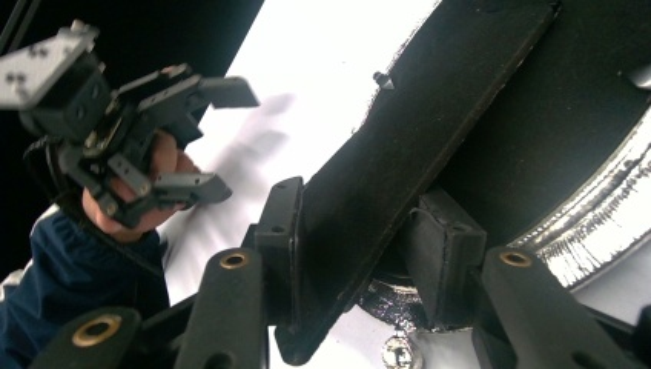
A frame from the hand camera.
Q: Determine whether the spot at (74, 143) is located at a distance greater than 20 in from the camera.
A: No.
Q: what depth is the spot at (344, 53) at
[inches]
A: 8.8
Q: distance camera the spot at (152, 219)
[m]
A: 0.297
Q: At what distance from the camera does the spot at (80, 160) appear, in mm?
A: 213
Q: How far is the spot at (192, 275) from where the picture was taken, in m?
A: 0.271
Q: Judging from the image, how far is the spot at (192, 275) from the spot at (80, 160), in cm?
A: 11.8
